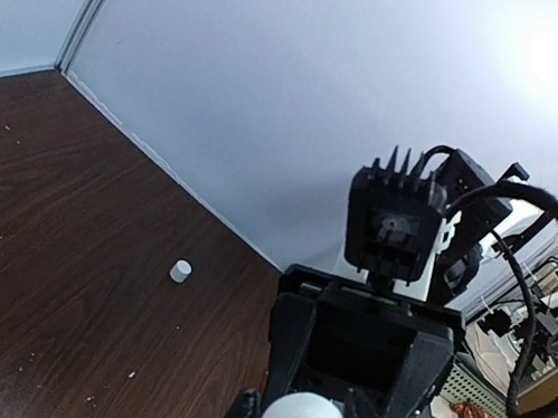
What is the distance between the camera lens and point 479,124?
0.581 metres

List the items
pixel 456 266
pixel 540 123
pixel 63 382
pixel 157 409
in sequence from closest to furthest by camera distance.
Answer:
pixel 456 266
pixel 63 382
pixel 157 409
pixel 540 123

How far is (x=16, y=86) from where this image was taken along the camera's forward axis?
54.3cm

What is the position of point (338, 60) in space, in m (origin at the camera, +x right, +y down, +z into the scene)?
(0.099, -0.252, 0.603)

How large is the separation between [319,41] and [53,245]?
0.515 m

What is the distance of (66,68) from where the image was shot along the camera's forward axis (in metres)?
0.706

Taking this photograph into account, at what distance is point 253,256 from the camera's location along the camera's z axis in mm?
679

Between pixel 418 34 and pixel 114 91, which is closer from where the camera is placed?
pixel 418 34

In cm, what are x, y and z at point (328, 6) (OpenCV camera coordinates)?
(8.0, -34.3, 57.2)

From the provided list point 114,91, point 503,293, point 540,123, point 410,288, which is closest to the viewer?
point 410,288

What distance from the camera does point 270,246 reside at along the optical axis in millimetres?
760

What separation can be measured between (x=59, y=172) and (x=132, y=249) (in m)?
0.165

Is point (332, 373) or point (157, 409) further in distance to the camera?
point (157, 409)

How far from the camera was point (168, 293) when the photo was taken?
0.492 metres

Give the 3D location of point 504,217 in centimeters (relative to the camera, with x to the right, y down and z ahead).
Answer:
(13.6, 0.5, 19.9)

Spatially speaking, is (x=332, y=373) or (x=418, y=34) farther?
(x=418, y=34)

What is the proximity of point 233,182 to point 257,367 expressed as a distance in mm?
362

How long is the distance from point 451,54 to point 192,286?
1.827ft

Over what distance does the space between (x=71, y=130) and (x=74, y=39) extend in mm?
256

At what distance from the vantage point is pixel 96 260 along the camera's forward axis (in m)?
0.446

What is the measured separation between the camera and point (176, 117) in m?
0.708

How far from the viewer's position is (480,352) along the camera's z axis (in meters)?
0.723

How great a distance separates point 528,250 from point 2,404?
2.726 ft
